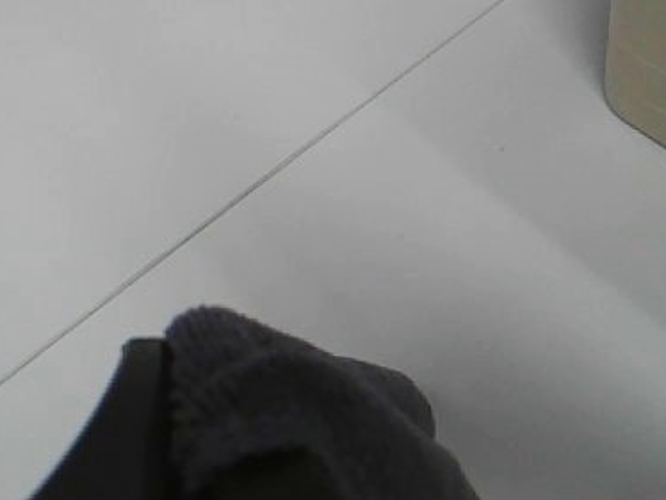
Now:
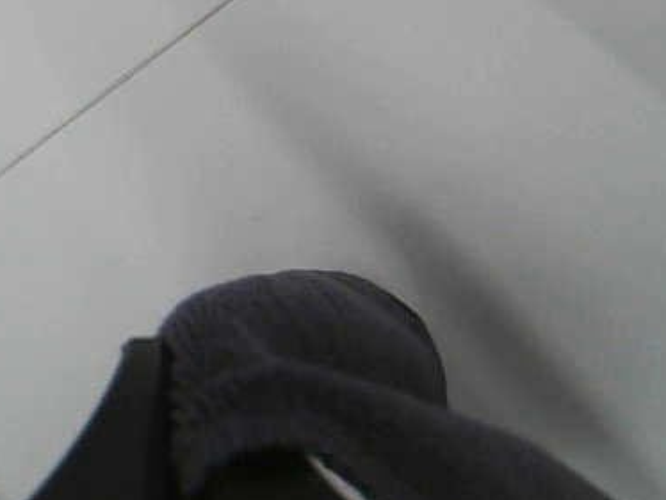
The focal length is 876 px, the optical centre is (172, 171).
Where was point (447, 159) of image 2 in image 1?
[438, 365]
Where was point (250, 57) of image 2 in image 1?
[245, 265]
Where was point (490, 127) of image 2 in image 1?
[476, 334]
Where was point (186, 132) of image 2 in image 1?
hidden
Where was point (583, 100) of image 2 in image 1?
[562, 308]
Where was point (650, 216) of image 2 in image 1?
[638, 424]
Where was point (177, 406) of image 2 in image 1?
on the gripper
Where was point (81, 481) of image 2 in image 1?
on the gripper
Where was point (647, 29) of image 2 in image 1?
[616, 240]
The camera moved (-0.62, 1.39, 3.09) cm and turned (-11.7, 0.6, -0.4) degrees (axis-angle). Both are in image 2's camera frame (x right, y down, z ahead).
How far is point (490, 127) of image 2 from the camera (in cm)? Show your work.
In image 1: (476, 334)
Lens distortion: small
Corrected for the turn = (476, 334) rotated by (11.7, -0.6, 0.4) degrees = (460, 155)
Parallax in x = 460 − 490 = -30 px
Pixels from centre = 460 − 172 = 288 px
Depth = (focal length × move right − pixels from centre × move ahead) / parallax = (876 × (-0.62) − 288 × 3.09) / (-30) = (-543.12 − 889.92) / (-30) = -1433.04 / (-30) = 47.8 cm
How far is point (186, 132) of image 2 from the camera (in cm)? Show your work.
In image 1: hidden, so can't triangulate
Depth by eye ≈ 52.3 cm
